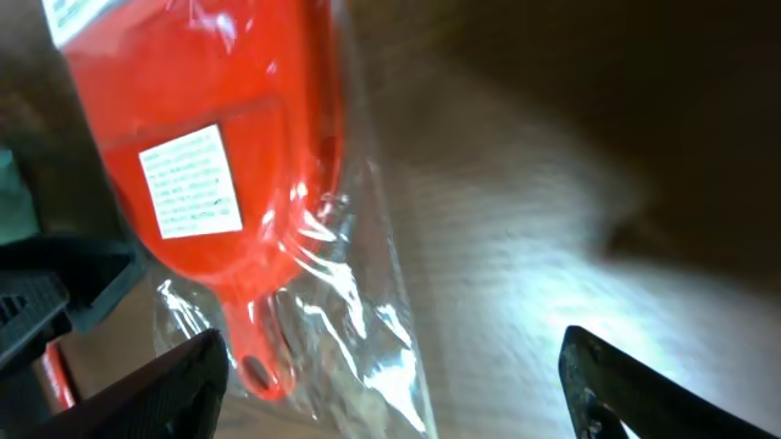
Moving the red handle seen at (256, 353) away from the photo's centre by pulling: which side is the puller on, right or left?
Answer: left
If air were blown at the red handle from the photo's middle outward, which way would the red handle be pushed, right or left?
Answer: left
